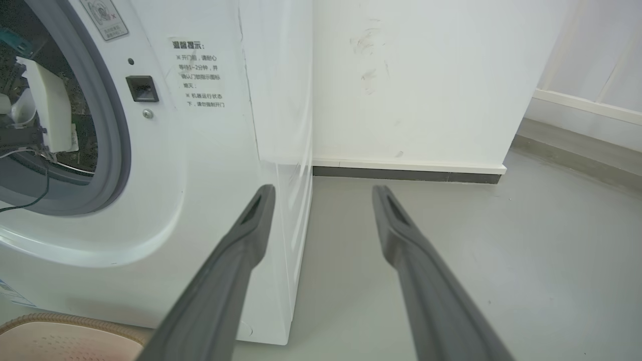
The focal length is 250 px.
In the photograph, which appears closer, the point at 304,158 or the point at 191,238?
the point at 191,238

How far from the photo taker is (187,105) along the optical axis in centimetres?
19.5

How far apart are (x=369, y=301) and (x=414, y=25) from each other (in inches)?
28.13

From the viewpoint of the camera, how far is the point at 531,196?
0.853 meters

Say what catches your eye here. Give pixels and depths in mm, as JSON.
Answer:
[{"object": "sticker", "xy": [198, 75], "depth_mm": 182}, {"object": "grey gasket", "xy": [118, 151], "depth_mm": 249}]

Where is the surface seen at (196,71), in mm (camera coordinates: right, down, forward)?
(-90, -78, 180)

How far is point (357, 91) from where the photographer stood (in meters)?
0.779

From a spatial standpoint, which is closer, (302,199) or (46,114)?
(46,114)

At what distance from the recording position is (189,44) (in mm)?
170

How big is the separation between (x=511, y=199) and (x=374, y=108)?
0.572 metres

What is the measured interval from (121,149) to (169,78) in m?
0.119

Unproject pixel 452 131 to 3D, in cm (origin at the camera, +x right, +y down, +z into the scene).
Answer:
(43.5, -15.1, 80.7)

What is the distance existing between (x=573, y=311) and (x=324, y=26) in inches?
36.63

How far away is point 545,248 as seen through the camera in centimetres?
66.7

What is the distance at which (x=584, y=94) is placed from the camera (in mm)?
1056

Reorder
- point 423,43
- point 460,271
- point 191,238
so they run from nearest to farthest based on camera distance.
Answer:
1. point 191,238
2. point 460,271
3. point 423,43

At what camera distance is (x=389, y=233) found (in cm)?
8.8

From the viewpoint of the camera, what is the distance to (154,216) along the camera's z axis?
30.2 centimetres
